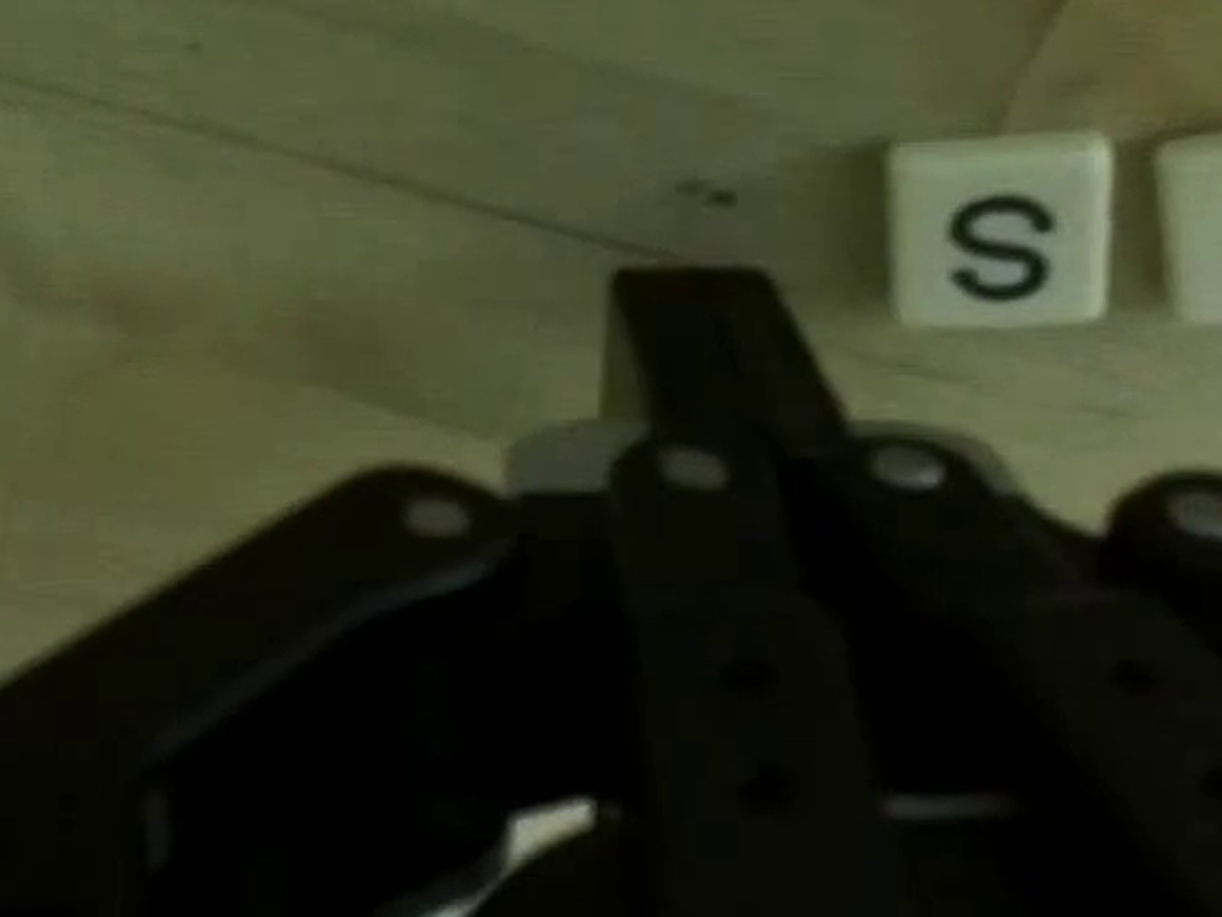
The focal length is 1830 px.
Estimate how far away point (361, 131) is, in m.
0.174
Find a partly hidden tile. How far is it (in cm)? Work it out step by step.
Location: (998, 196)
Opposite edges: (892, 235), (1107, 227)
Span in pixels = √((1107 - 892)² + (235 - 227)²) = 215 px
True span ≈ 1.9 cm
Distance = focal length · true span / span in pixels = 1830 · 1.9 / 215 = 16.2 cm
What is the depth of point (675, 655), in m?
0.098
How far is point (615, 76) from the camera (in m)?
0.166
